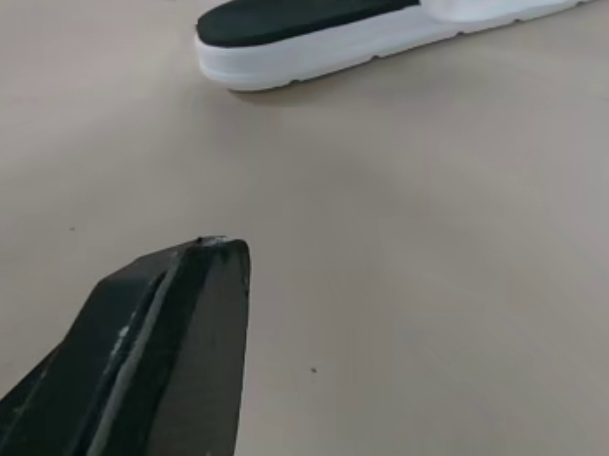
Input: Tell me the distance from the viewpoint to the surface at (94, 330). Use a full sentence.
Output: The surface at (94, 330) appears at a camera distance of 71 mm.
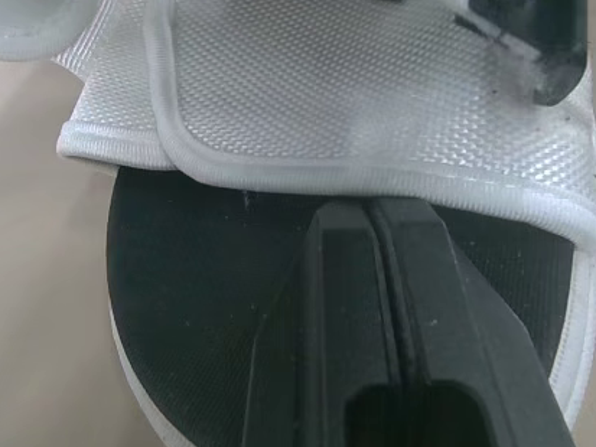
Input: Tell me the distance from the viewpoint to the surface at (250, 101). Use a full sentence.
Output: The surface at (250, 101) appears at a camera distance of 107 mm.
